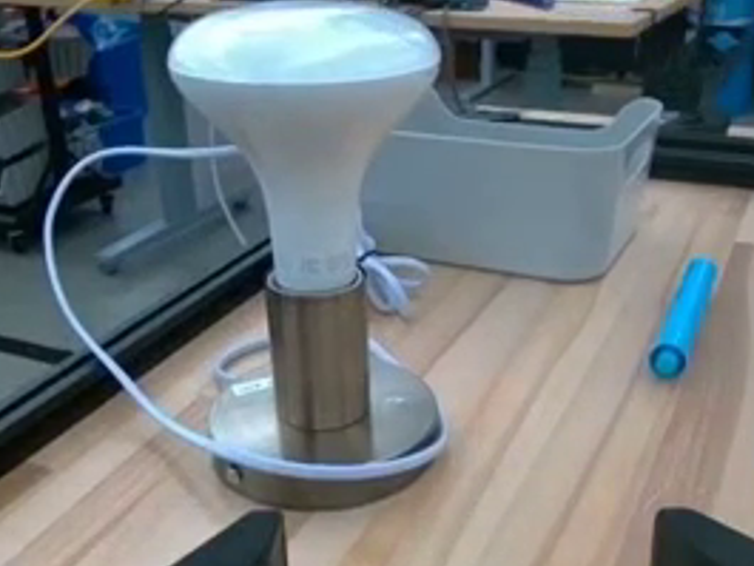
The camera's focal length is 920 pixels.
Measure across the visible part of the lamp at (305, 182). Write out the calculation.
Physical size ~ 18.5 cm
Opposite edges: (304, 1), (307, 504)
Size in the image = sqrt((307 - 304)**2 + (504 - 1)**2) = 503 px
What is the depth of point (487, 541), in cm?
34.5
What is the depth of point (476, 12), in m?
2.006
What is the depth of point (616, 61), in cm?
259.0
